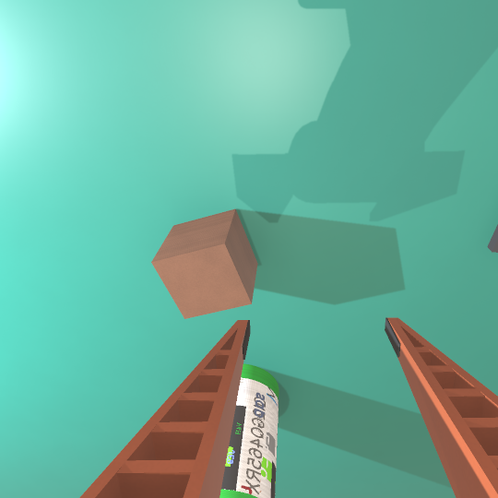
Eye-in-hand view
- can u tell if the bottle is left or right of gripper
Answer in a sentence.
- To line up with the bottle, the gripper must shift left.
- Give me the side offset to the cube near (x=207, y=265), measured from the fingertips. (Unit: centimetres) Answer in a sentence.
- Seen from the wrist camera, the cube near (x=207, y=265) is offset from the fingertips by 5.9 centimeters left.
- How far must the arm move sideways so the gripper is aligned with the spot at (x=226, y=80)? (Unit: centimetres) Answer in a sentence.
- For the fingers to line up with the spot at (x=226, y=80), the hand should shift 4.7 centimeters left.
